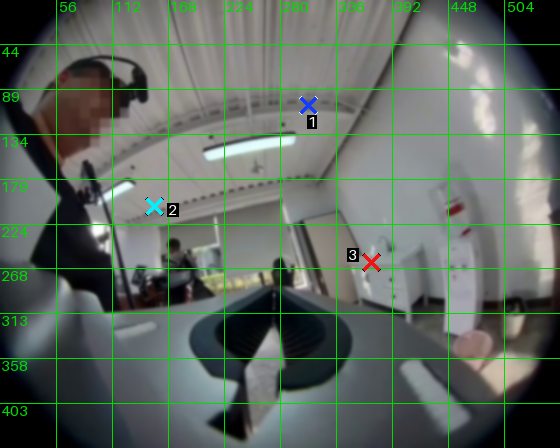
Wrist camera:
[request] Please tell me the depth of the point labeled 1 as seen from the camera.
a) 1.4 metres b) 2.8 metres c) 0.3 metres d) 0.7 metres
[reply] a
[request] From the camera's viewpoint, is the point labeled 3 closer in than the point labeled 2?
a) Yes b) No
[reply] a
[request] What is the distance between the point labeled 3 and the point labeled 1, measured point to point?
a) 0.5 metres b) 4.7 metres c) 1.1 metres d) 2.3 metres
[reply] d
